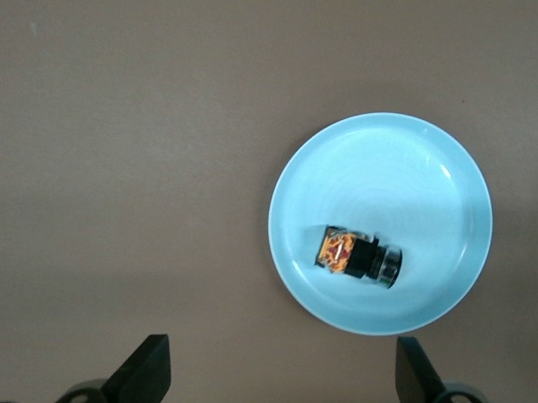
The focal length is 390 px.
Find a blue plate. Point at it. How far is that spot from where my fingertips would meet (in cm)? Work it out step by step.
Where the fingertips would meet: at (282, 357), depth ~ 16.4 cm
Blue plate: at (386, 175), depth ~ 33.0 cm
Forward = object depth - fingertip depth = 33.0 - 16.4 = 16.6 cm
Right of the fingertips ~ 7.9 cm
Down from the fingertips ~ -9.4 cm
Total distance = sqrt(forward**2 + right**2 + down**2) = sqrt(16.6**2 + 7.9**2 + (-9.4)**2) = 20.6 cm
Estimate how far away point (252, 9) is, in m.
0.320
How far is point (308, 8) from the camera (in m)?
0.321
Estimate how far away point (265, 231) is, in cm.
33.7
